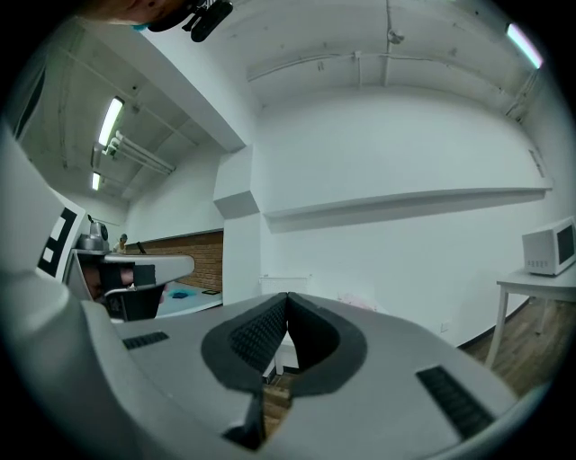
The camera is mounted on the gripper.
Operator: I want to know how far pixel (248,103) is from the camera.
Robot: 118.8 cm
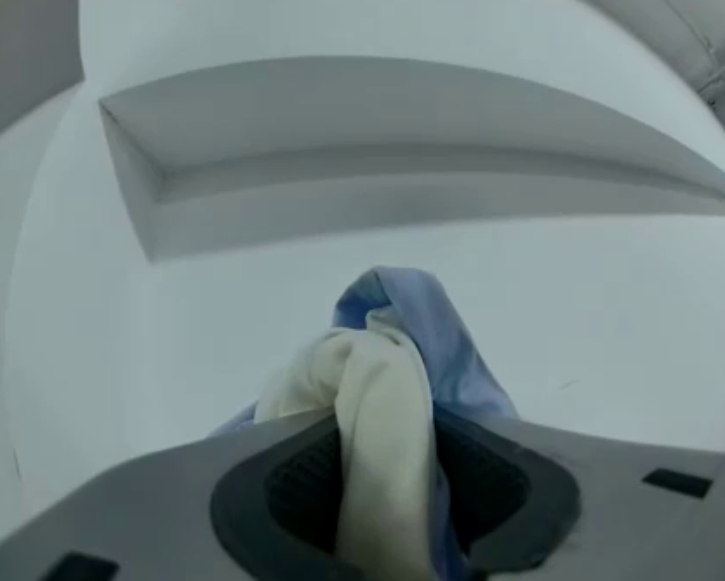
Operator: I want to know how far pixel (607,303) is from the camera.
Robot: 37.1 cm
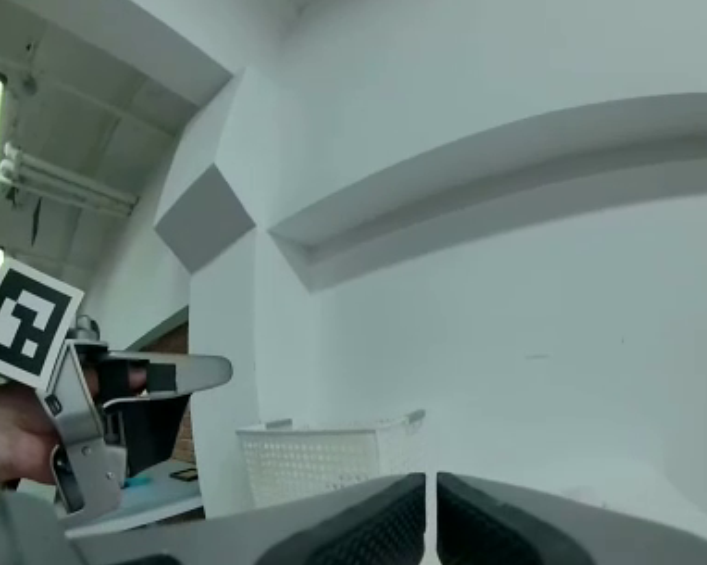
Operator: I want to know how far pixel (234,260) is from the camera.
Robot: 80.8 cm
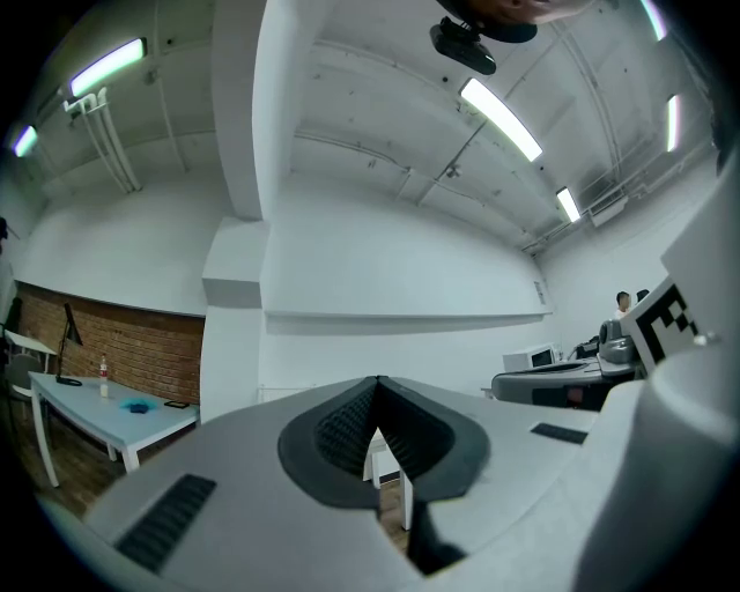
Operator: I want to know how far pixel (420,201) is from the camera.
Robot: 216.9 cm
